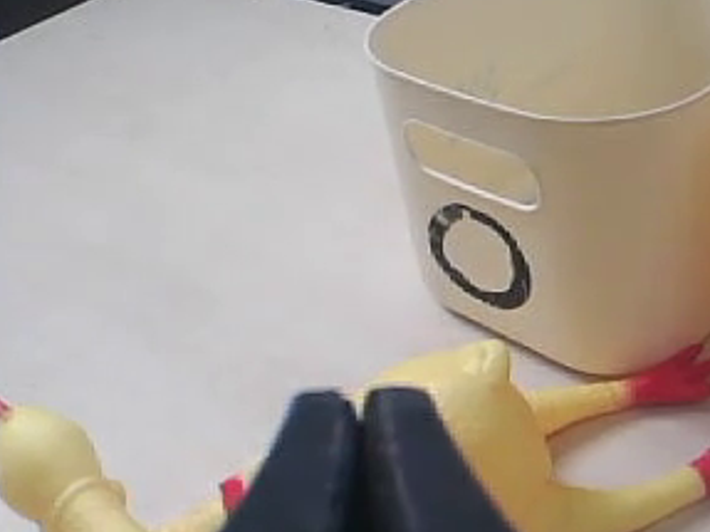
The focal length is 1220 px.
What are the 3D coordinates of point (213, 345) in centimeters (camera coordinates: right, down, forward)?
(-7.3, 4.0, 63.6)

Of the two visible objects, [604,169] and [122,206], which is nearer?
[604,169]

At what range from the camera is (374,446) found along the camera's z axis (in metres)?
0.10

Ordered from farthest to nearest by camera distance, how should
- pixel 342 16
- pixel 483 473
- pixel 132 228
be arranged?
pixel 342 16 → pixel 132 228 → pixel 483 473

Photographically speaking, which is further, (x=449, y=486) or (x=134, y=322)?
(x=134, y=322)

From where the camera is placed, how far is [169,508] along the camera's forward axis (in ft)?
1.79

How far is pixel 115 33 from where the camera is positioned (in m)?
1.02

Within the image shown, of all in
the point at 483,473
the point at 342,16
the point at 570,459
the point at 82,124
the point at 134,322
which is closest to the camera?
the point at 483,473

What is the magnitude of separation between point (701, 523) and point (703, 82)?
31.1 centimetres

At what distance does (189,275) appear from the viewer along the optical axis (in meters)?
0.69

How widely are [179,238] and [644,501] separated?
0.34m

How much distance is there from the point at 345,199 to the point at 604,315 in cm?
23.7

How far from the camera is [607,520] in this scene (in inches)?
19.04

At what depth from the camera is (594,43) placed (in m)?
0.70

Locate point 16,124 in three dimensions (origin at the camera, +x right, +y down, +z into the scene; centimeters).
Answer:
(-25.1, -10.5, 89.8)

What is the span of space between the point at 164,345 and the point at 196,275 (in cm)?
6.0

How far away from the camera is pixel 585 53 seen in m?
0.70

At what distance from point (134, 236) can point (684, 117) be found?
37.2cm

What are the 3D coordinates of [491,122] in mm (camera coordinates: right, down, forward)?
(57, -59, 502)

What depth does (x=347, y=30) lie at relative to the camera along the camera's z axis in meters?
0.94

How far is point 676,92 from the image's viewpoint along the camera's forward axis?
0.72 meters

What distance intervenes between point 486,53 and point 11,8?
1560 mm

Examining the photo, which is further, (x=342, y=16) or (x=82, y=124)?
(x=342, y=16)
